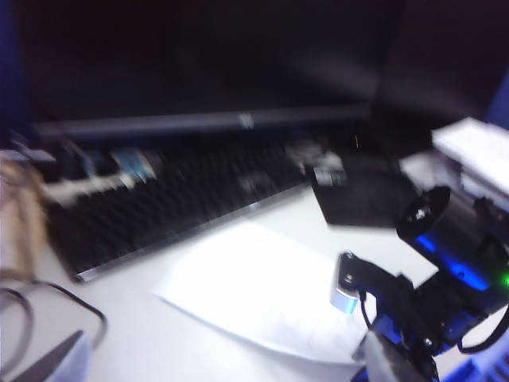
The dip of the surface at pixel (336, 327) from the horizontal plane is 1 deg.
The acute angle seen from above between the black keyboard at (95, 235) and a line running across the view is 40 deg.
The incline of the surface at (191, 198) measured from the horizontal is 5 deg.
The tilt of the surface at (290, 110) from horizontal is 86 deg.
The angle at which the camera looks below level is 35 deg.
